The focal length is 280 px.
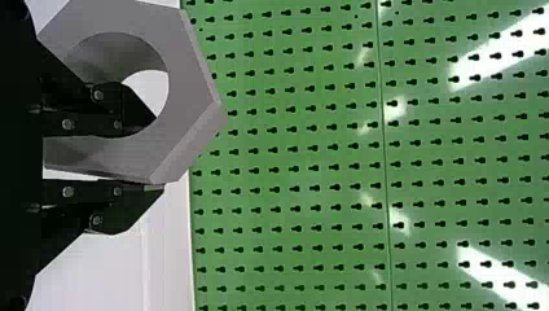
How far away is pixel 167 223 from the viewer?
0.630 meters

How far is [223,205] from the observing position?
73.6 centimetres

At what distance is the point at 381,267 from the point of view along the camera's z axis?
2.307ft

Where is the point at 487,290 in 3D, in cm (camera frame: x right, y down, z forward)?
(51.7, 32.4, 67.5)

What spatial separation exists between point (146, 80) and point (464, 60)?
2.452 ft

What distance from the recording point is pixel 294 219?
0.719 meters

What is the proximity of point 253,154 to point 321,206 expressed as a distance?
0.723 ft

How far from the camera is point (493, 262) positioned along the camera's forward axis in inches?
26.55

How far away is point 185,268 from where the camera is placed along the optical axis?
0.707 meters

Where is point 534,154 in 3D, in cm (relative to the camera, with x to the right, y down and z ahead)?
(62.7, -0.8, 67.1)

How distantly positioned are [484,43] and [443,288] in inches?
24.26

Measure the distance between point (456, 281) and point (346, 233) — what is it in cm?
29.1

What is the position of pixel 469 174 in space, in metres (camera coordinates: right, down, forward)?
(0.477, 0.040, 0.683)

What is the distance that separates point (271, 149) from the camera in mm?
742

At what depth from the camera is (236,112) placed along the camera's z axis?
745 mm

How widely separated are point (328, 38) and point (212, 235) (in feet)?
1.952

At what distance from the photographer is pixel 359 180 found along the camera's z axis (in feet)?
2.316

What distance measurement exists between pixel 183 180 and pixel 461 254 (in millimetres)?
720
